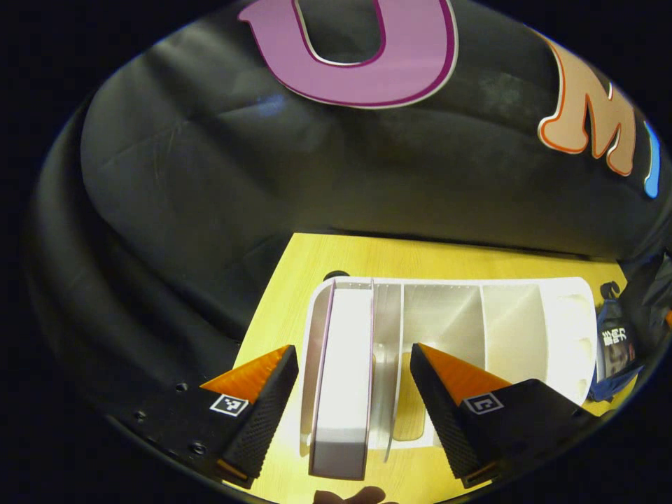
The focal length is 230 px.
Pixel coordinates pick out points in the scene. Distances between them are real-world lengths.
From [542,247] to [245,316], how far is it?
2.493 ft

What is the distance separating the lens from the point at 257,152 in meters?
0.308

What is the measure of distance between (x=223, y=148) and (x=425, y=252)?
435 millimetres

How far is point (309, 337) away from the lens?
17.6 cm

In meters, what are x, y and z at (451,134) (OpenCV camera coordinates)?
(0.138, -0.167, 0.213)

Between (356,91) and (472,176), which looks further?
(472,176)

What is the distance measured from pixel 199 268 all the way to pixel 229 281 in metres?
0.088

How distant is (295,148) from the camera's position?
29.7cm

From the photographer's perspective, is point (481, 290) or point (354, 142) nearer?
point (481, 290)

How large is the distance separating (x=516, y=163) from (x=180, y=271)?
640mm

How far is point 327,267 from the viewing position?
434mm

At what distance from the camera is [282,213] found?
1.427ft

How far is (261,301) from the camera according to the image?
1.291ft

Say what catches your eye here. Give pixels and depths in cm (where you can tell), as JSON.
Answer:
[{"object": "white bookshelf", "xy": [509, 322], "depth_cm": 20.6}, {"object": "white book", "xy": [344, 364]}]

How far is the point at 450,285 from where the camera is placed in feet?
0.630

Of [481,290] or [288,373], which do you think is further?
[481,290]

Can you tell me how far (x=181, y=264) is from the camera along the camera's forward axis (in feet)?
1.287

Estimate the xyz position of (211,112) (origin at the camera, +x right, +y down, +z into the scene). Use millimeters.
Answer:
(-194, -239, 235)
